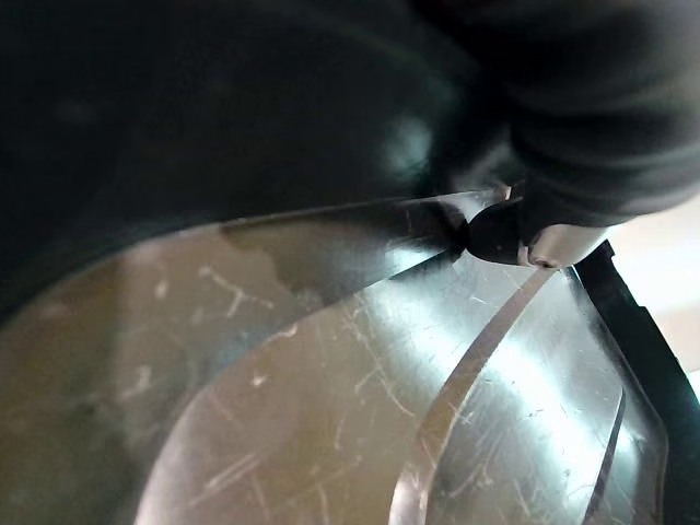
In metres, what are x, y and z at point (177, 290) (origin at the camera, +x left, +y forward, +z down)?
(0.036, 0.065, 0.003)

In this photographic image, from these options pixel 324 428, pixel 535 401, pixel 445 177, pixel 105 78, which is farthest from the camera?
pixel 535 401

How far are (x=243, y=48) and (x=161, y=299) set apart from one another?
4.6 centimetres

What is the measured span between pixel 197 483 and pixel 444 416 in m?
0.07

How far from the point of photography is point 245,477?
0.06m

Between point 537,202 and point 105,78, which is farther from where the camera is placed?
point 537,202

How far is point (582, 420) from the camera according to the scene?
146 mm

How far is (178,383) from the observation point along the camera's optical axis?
6.2cm

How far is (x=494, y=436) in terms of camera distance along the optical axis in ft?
0.36

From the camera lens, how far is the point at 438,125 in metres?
0.07

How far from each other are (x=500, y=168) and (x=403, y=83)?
1.98 inches

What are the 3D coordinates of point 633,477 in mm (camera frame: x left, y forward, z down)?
(-127, 152, 95)

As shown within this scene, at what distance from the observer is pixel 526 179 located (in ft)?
0.28

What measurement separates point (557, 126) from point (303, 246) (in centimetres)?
5.7

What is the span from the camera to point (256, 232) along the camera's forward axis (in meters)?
0.08

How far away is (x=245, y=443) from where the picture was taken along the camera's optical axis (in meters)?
0.07

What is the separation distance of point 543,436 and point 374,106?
0.13 metres

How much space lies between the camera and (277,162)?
0.219 ft

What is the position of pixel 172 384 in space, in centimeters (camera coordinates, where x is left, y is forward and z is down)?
(3.5, 6.1, 2.1)

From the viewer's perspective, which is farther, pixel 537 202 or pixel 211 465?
pixel 537 202

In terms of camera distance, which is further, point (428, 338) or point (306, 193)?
point (428, 338)

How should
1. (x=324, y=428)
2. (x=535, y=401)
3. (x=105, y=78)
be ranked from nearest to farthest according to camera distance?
(x=105, y=78) → (x=324, y=428) → (x=535, y=401)

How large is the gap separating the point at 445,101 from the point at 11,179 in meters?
0.07
